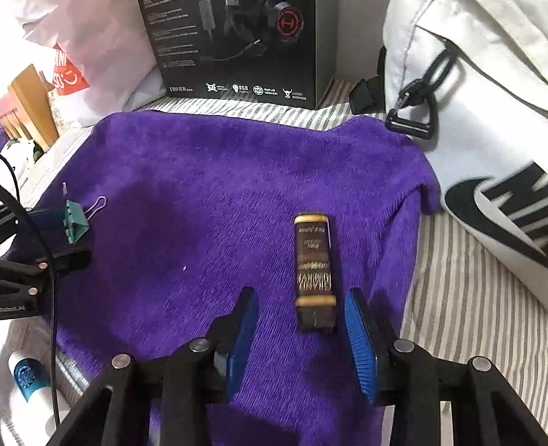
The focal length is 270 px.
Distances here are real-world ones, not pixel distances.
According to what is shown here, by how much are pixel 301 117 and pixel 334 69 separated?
0.332 feet

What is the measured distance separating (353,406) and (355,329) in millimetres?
64

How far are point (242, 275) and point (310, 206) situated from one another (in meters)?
0.07

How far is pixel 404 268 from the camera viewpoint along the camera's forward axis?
12.6cm

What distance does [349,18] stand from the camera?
9.27 inches

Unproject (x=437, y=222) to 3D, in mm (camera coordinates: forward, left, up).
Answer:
(177, -124, 1)

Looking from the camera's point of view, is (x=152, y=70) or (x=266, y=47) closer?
(x=266, y=47)

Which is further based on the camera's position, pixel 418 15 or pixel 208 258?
pixel 208 258

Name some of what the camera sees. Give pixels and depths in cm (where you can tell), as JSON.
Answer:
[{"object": "purple towel", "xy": [209, 201], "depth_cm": 20.5}, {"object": "striped bedsheet", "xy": [470, 305], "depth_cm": 13.8}, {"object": "binder clip", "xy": [76, 223], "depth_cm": 19.7}, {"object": "white nike bag", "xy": [526, 140]}]

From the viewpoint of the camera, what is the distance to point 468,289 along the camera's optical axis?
5.66 inches

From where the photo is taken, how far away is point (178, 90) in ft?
1.01

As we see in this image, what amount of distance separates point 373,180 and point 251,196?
90 mm

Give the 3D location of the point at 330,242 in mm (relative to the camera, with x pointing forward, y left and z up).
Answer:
(172, -37, -13)

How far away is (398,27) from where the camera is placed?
0.12m

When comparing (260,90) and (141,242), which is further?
(260,90)

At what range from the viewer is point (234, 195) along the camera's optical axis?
0.670 feet

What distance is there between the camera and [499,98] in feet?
0.30

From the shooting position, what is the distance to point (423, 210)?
0.566ft
